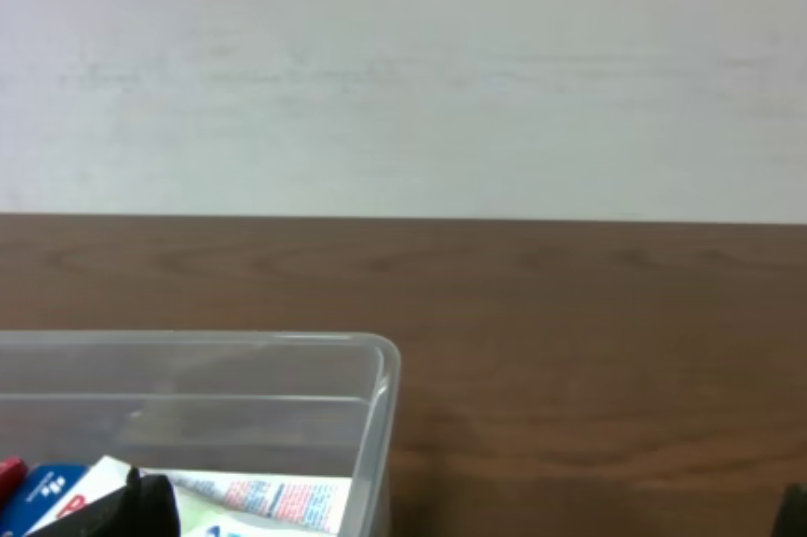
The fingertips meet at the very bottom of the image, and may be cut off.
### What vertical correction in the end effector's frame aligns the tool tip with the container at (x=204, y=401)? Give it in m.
0.090 m down

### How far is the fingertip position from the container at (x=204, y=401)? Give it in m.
about 0.233 m

